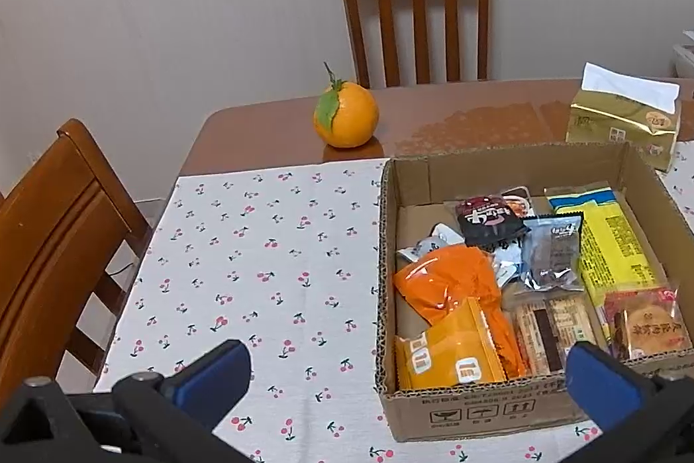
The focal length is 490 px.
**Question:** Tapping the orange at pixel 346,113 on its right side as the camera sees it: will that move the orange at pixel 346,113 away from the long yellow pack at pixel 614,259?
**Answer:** yes

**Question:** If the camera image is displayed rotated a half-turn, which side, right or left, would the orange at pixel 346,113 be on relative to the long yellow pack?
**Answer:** right

